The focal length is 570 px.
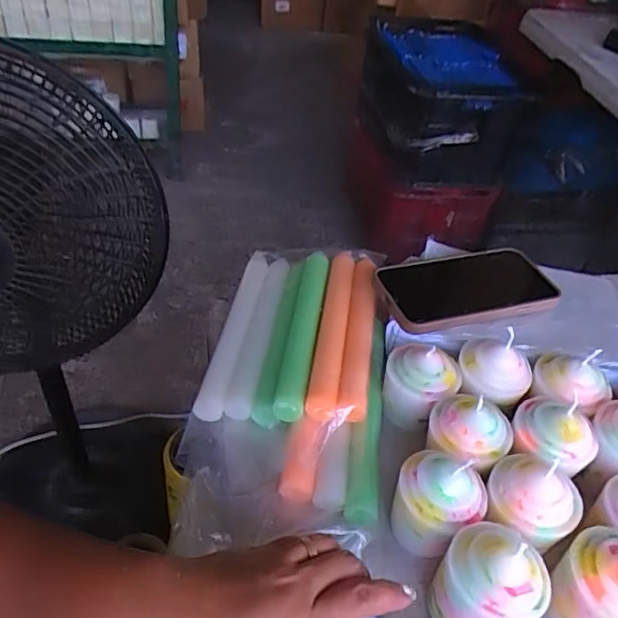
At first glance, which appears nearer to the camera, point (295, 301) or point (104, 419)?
point (295, 301)

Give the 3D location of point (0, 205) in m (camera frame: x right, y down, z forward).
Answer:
(-0.327, -0.110, 0.608)

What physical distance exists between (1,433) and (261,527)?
1.07 m

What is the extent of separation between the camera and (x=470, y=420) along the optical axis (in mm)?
395

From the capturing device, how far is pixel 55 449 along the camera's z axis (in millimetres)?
1215

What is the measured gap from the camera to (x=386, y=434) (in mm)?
460

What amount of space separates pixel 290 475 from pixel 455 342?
7.15 inches

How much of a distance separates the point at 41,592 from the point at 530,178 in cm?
165.1

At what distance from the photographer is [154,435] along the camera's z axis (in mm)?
1275

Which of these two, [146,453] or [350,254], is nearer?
[350,254]

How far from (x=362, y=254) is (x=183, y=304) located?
1.15 meters

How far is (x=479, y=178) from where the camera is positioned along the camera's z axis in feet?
5.35

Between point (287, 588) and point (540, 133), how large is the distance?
1489 mm

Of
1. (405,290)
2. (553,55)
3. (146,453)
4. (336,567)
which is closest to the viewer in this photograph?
(336,567)

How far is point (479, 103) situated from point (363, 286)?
1122 millimetres

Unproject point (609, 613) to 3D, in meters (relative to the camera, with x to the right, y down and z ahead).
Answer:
(0.169, 0.170, 0.322)

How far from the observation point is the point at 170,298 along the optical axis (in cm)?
164.6

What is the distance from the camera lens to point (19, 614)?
0.991 feet

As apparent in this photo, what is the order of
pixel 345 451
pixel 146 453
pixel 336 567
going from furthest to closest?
1. pixel 146 453
2. pixel 345 451
3. pixel 336 567

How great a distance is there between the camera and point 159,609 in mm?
289

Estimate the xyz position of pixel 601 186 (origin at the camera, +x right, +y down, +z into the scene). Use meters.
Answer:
(0.780, -0.326, 1.530)

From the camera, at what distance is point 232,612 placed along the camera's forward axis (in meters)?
0.29

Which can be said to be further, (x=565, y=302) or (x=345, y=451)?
(x=565, y=302)
